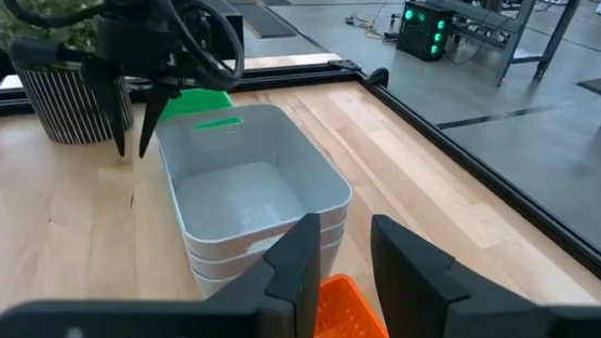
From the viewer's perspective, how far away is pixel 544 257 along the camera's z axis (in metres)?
0.42

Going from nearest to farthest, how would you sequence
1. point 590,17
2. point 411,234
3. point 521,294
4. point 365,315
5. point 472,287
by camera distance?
point 472,287
point 411,234
point 365,315
point 521,294
point 590,17

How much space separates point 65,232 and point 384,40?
469.9 cm

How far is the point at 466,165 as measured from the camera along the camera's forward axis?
22.16 inches

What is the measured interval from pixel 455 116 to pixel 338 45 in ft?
6.11

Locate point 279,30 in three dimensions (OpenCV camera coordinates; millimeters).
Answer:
(-249, -1664, 4195)

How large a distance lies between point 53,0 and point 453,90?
349.8 centimetres

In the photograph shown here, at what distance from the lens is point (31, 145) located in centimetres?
55.1

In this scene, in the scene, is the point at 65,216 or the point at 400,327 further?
the point at 65,216

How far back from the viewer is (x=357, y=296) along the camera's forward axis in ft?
0.93

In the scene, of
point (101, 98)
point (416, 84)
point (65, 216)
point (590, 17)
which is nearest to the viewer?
point (101, 98)

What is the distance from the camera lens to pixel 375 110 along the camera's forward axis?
0.72 metres

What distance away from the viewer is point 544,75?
392.5 centimetres

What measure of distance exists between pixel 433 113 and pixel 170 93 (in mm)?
2923

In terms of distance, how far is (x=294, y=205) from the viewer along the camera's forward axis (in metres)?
0.45

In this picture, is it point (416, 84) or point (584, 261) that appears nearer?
point (584, 261)

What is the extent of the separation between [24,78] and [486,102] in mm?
3505

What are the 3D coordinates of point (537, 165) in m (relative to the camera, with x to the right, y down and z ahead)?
(1.696, -0.023, 2.396)

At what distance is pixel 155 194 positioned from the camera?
0.47m

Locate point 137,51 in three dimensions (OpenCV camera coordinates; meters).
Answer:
(-0.133, -0.097, 0.289)

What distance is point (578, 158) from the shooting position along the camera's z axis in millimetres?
2506

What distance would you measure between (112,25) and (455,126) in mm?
2868

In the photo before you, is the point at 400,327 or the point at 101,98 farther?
the point at 101,98
